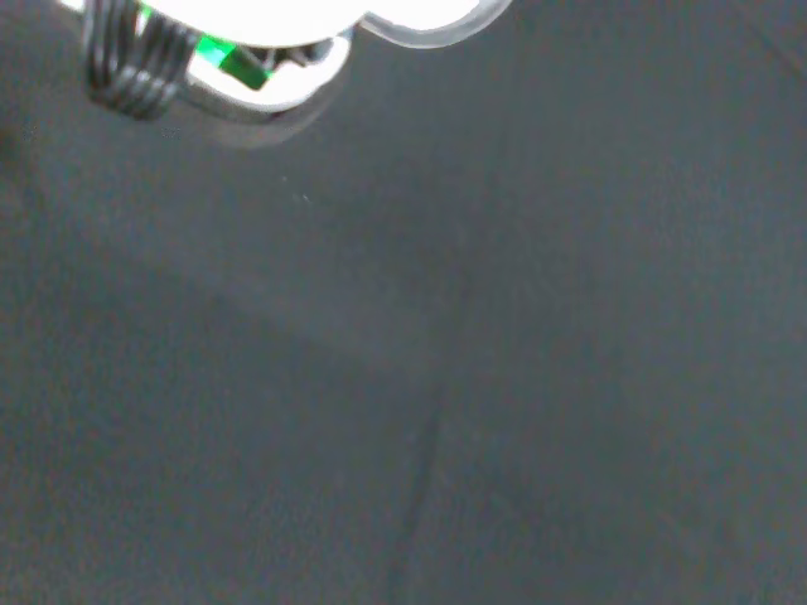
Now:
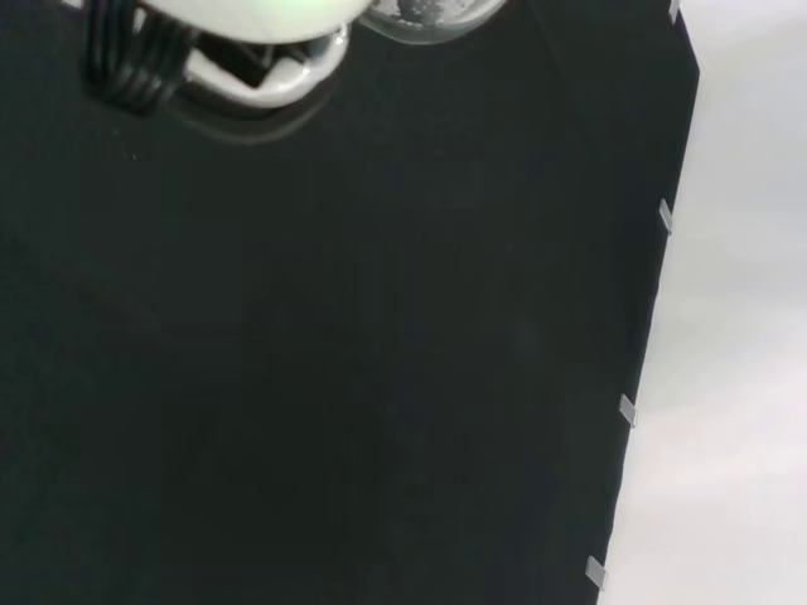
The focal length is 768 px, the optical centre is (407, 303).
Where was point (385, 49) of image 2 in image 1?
[520, 32]
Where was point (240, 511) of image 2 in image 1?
[485, 516]
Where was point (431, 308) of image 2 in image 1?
[640, 277]
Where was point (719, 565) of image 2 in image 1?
out of view
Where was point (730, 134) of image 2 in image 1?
out of view
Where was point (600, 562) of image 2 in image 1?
out of view
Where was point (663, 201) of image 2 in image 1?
out of view
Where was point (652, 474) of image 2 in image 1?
out of view
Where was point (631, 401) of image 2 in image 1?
out of view
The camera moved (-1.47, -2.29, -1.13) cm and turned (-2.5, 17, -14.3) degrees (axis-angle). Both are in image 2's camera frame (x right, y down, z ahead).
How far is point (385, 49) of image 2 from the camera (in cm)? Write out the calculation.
In image 1: (520, 32)
Lens distortion: small
Without the rotation = (520, 32) rotated by (2.5, -17, 14.3) degrees = (361, 6)
Parallax in y = 6 - 49 = -43 px
Pixels from centre = 6 - 303 = -297 px
Depth = (focal length * move down - pixels from centre * move ahead) / parallax = (768 * (-2.29) - (-297) * (-1.13)) / (-43) = (-1758.72 - 335.61) / (-43) = -2094.33 / (-43) = 48.7 cm
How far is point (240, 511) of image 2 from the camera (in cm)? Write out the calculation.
In image 1: (485, 516)
Lens distortion: small
Without the rotation = (485, 516) rotated by (2.5, -17, 14.3) degrees = (205, 469)
Parallax in y = 469 - 511 = -42 px
Pixels from centre = 469 - 303 = 166 px
Depth = (focal length * move down - pixels from centre * move ahead) / parallax = (768 * (-2.29) - 166 * (-1.13)) / (-42) = (-1758.72 - (-187.58)) / (-42) = -1571.14 / (-42) = 37.4 cm
